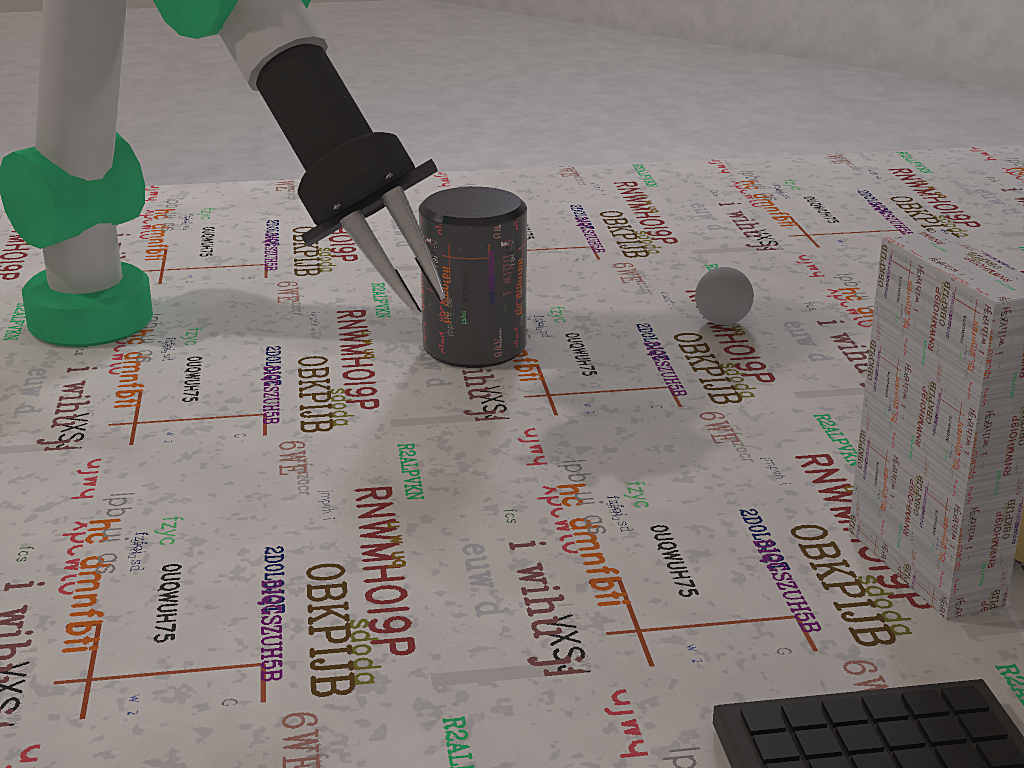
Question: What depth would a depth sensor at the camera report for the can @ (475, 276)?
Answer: 991mm

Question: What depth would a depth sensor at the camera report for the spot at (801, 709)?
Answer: 663mm

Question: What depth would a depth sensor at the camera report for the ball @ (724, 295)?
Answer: 1064mm

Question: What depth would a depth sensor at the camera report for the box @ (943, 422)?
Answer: 728mm

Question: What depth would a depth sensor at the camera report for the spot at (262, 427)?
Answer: 946mm

